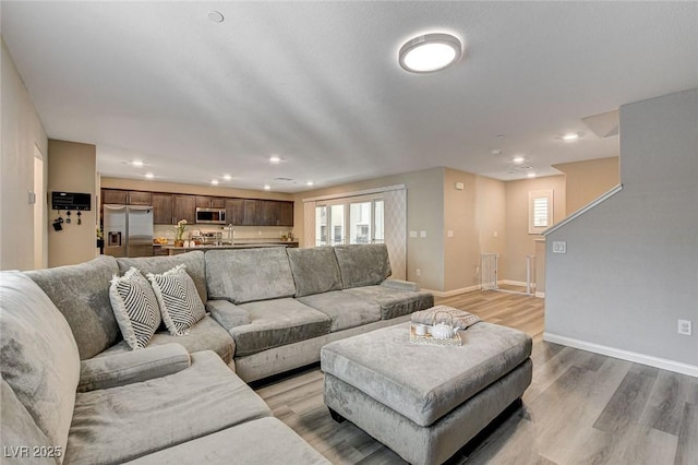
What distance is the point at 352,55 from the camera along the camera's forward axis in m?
2.10

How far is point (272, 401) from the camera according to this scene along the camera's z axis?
7.20ft

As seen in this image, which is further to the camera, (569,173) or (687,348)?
(569,173)

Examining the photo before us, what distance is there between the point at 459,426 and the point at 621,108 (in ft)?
10.9

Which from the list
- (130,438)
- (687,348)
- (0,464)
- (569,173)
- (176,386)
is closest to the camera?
(0,464)

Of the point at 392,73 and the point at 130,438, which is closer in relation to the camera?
the point at 130,438

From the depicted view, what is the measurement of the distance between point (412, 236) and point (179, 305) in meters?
4.68

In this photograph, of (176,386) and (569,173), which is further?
(569,173)

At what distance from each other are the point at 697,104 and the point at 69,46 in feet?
15.9

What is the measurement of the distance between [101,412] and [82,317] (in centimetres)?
73

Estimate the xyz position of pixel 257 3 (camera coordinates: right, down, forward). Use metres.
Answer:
(-0.48, -1.21, 1.62)

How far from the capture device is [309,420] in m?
1.96

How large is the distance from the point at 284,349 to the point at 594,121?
3.95 metres

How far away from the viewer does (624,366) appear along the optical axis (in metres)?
2.81

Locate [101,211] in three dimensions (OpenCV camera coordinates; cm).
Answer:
(-529, -46, 660)

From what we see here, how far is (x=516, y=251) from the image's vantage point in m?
6.96

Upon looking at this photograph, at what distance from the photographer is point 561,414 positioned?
80.4 inches

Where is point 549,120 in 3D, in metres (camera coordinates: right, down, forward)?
(2.14, -1.19, 3.29)

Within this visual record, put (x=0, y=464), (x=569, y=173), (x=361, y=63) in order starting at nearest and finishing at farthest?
(x=0, y=464), (x=361, y=63), (x=569, y=173)

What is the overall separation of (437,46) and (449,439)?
87.1 inches

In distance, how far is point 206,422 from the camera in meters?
1.15

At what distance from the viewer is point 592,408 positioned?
211 cm

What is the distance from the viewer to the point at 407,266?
627 cm
